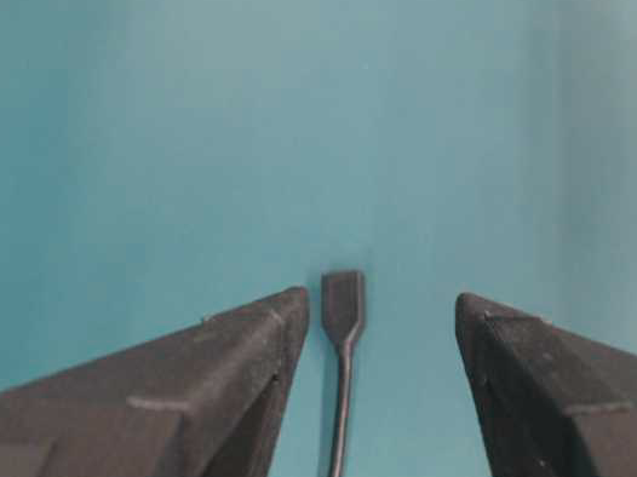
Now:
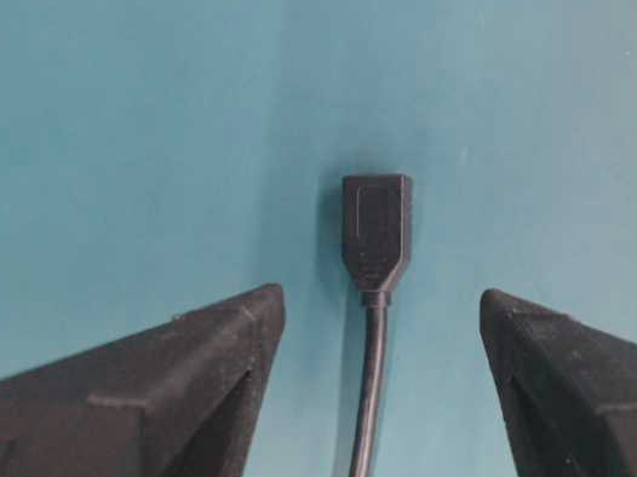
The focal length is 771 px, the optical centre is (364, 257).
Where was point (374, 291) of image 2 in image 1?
[343, 342]
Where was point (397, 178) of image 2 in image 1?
[356, 273]
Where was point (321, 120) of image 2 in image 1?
[305, 240]
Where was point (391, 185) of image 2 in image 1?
[352, 277]
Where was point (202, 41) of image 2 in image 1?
[228, 194]
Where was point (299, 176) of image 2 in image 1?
[291, 276]
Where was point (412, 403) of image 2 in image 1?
[372, 431]
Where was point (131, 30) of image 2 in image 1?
[181, 188]
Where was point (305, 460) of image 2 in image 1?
[295, 476]
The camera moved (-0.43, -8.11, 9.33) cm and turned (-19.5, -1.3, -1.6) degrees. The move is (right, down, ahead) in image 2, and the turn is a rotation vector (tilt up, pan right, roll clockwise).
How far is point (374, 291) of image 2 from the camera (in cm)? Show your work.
Match in image 1: (343, 342)
Lens distortion: small
Without the rotation = (343, 342) rotated by (19.5, 1.3, 1.6) degrees = (362, 76)
Parallax in y = 76 - 291 = -215 px
Pixels from centre = 76 - 257 = -181 px
Depth = (focal length * move down - pixels from centre * move ahead) / parallax = (771 * (-8.11) - (-181) * 9.33) / (-215) = (-6252.81 - (-1688.73)) / (-215) = -4564.08 / (-215) = 21.2 cm
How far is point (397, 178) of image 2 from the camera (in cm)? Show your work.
Match in image 1: (356, 273)
Lens distortion: small
Without the rotation = (356, 273) rotated by (19.5, 1.3, 1.6) degrees = (377, 2)
Parallax in y = 2 - 178 = -176 px
Pixels from centre = 2 - 257 = -255 px
Depth = (focal length * move down - pixels from centre * move ahead) / parallax = (771 * (-8.11) - (-255) * 9.33) / (-176) = (-6252.81 - (-2379.15)) / (-176) = -3873.66 / (-176) = 22.0 cm
